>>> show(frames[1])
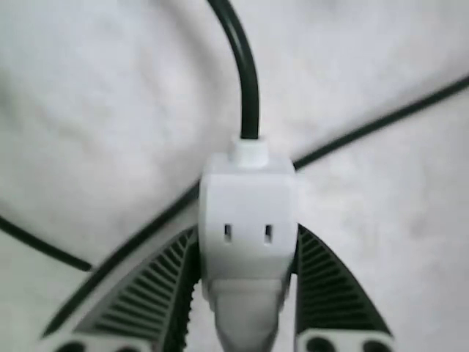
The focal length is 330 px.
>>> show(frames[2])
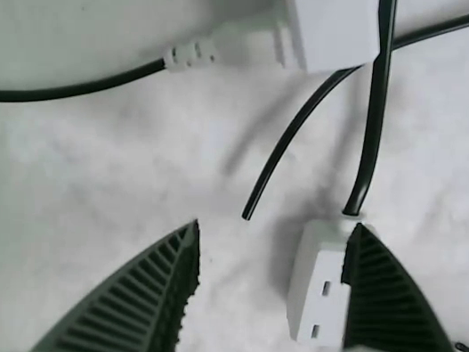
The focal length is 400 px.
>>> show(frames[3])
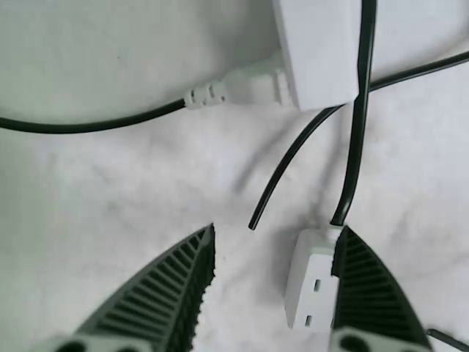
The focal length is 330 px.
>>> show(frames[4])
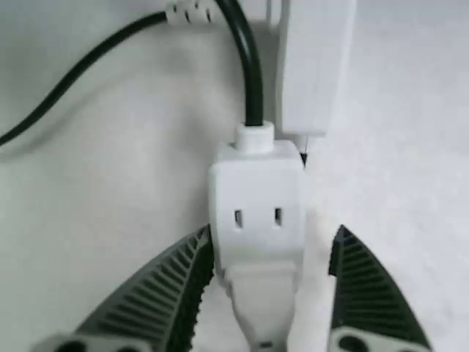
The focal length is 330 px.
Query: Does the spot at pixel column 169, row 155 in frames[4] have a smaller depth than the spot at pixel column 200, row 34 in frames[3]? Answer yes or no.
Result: no
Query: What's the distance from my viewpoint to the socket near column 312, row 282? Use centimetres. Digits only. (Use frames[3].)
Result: 15.1
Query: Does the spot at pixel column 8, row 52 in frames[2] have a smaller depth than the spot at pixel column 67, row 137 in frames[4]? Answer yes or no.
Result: yes
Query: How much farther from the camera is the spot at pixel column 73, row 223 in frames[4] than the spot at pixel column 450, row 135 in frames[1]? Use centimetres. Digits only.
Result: 4.8
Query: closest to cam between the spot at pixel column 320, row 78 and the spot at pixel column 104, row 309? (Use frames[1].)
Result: spot at pixel column 104, row 309
